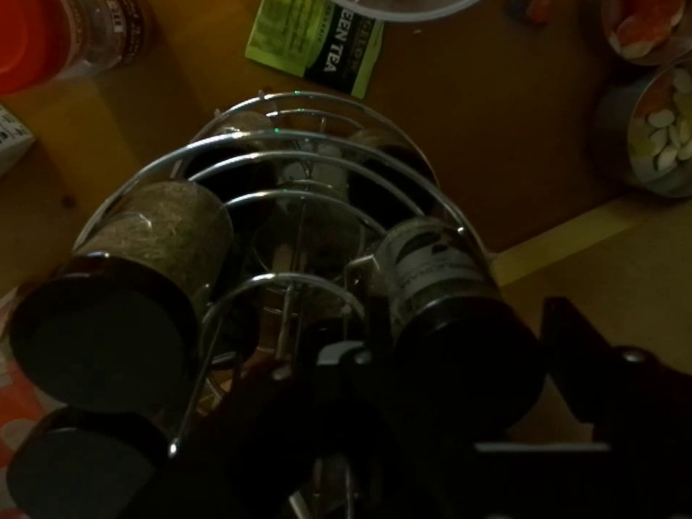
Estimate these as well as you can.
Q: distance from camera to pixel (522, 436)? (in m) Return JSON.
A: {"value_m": 0.261}
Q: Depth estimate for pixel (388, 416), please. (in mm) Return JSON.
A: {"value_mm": 95}
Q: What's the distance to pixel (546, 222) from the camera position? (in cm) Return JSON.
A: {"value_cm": 39.3}
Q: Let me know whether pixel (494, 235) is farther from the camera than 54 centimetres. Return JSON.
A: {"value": false}
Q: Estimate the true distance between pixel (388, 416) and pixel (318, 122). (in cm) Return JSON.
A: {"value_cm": 28.5}
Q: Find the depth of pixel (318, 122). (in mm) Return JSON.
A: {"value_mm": 353}
